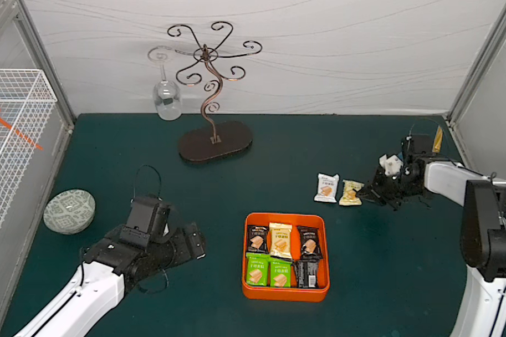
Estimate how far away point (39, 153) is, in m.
0.742
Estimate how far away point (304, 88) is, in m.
1.189
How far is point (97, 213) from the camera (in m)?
0.997
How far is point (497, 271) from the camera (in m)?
0.568
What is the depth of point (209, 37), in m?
0.971
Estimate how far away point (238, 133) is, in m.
1.161
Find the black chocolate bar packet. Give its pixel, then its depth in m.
(307, 265), 0.899 m
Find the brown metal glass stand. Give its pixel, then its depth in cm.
(231, 141), 116.8 cm
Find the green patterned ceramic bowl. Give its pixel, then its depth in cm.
(67, 212), 100.1 cm
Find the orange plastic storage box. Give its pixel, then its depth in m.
(279, 294), 0.874 m
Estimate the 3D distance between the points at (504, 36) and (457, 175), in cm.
57.3
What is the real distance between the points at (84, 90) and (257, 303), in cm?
76.6
